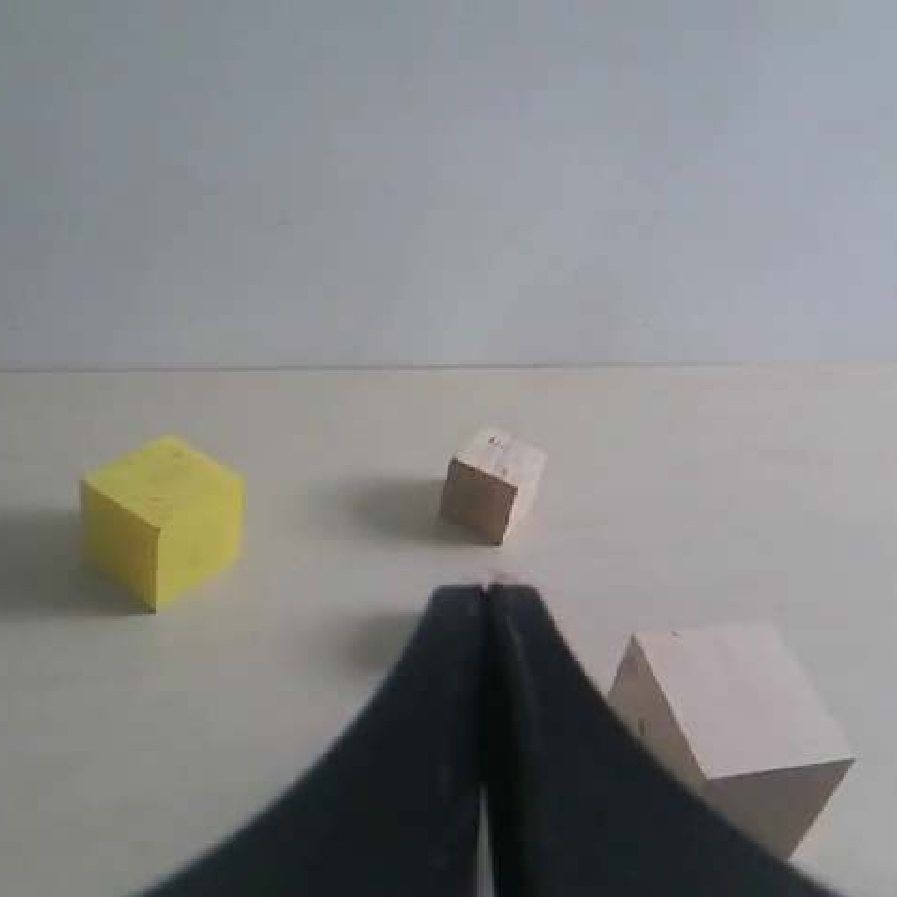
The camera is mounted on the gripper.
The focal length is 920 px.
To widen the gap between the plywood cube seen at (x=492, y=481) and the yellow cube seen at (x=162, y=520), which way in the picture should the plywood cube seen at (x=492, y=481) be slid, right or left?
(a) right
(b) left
(a) right
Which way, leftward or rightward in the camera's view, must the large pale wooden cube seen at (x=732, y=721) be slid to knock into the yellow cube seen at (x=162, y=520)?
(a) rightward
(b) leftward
(b) leftward
